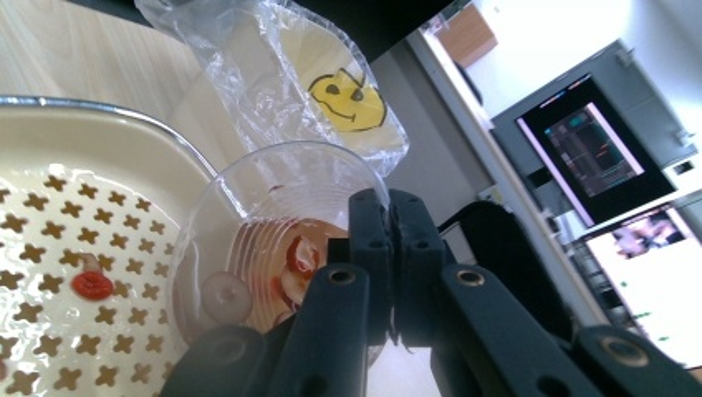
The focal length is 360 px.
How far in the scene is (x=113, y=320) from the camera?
0.444 feet

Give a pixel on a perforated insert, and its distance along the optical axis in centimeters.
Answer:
[50, 240], 13.3 centimeters

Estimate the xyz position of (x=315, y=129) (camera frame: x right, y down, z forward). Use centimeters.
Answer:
(-2.3, -4.8, 24.7)

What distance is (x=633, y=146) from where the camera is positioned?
66.43 inches

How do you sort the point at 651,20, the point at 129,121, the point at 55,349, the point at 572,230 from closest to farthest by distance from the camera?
1. the point at 55,349
2. the point at 129,121
3. the point at 572,230
4. the point at 651,20

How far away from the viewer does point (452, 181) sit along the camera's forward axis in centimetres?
170.6

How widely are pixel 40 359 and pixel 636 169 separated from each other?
215.4cm

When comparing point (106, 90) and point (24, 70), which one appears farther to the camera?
point (106, 90)

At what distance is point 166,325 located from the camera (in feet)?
0.475

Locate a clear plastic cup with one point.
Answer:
(265,240)

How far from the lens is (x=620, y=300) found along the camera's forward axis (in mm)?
1913

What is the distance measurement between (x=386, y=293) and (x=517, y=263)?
1.043 m

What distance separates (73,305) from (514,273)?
1.056m

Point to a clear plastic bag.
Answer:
(249,75)

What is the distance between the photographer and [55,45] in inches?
11.73

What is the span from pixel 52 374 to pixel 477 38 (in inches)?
179.35

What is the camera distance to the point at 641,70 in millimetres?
3408

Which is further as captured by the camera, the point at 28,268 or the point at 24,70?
the point at 24,70

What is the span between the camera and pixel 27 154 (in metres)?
0.137

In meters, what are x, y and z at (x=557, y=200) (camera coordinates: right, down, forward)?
(1.081, 0.008, 1.861)
